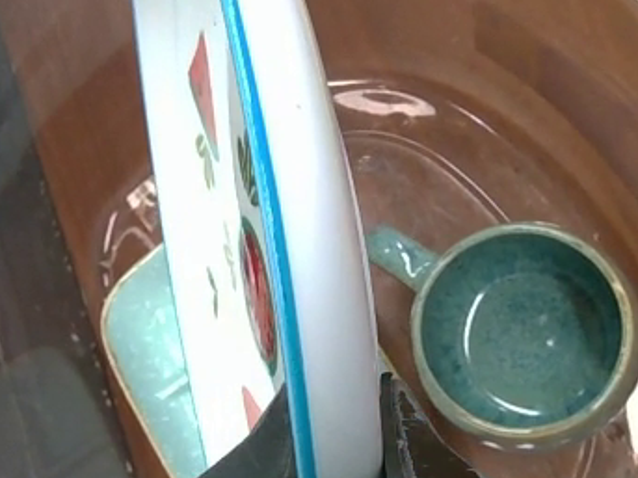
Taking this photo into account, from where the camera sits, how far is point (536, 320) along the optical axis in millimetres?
367

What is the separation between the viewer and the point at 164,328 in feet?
1.39

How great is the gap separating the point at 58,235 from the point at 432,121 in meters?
0.24

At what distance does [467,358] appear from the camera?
36.9cm

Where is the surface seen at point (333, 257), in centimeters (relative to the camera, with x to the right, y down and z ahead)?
(0.2, 0.2, 9.0)

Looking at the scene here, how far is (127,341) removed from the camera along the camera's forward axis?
1.385 feet

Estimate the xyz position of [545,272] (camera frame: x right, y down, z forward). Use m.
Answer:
(0.113, 0.017, 0.358)

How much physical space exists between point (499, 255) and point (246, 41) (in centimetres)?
25.9

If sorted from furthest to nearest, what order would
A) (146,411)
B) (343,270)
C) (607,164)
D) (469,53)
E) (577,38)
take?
(146,411)
(469,53)
(607,164)
(577,38)
(343,270)

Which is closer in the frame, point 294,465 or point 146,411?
point 294,465

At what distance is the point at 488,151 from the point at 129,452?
272mm

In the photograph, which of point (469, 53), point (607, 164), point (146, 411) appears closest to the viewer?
point (607, 164)

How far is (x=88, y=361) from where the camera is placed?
0.45 m

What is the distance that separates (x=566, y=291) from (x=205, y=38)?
9.33 inches

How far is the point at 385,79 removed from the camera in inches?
17.20

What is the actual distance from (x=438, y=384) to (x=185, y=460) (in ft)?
0.53

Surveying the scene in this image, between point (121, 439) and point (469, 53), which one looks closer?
point (469, 53)

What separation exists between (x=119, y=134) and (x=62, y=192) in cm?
5.0

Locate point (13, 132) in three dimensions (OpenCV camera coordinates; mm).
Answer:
(-164, -56, 407)

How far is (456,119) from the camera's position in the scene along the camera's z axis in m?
0.42

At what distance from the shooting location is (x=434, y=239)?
1.347ft

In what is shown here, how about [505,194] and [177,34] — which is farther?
[505,194]

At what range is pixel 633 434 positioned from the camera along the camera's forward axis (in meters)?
0.35
